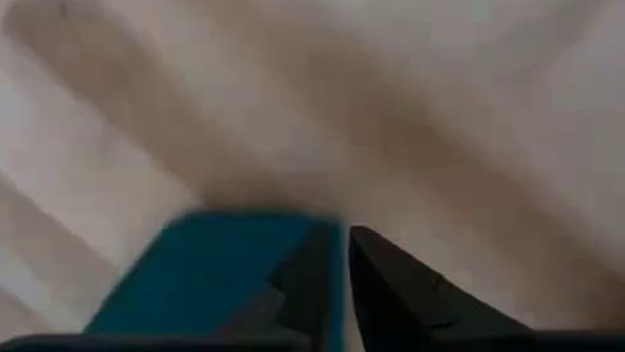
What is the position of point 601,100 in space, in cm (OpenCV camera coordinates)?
(7.5, -2.0, 11.0)

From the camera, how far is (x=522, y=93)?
0.113 metres

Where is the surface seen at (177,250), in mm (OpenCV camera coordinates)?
(-46, 25, 142)

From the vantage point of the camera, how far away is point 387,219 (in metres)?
0.129

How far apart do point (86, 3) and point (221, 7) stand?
0.044 metres

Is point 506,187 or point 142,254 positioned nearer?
point 506,187

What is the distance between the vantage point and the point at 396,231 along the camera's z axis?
12.9 centimetres

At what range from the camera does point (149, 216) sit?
14.4cm

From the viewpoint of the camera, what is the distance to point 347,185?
0.421 ft

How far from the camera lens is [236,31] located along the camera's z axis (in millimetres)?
121

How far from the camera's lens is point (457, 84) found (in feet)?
0.377

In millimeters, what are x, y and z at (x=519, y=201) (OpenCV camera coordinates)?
(59, 7, 121)

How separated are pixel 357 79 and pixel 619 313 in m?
0.104

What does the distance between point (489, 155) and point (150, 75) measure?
104 mm

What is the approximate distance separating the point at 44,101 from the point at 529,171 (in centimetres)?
15.5

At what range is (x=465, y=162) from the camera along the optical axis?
120 mm

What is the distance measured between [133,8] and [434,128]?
9.6cm

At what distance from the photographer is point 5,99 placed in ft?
0.461

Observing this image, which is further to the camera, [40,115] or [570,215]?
[40,115]

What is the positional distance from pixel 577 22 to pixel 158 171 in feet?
0.421

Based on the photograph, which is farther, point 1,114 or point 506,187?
point 1,114
